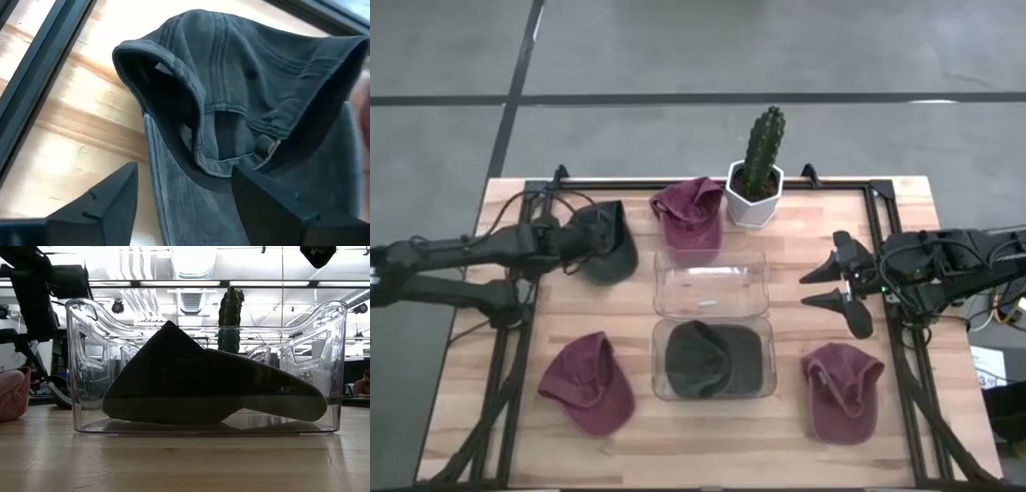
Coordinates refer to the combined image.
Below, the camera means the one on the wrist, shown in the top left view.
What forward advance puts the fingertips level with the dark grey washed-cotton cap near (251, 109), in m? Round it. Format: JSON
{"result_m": 0.11}
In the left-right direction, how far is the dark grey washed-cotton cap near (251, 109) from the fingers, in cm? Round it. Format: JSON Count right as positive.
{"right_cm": 7}
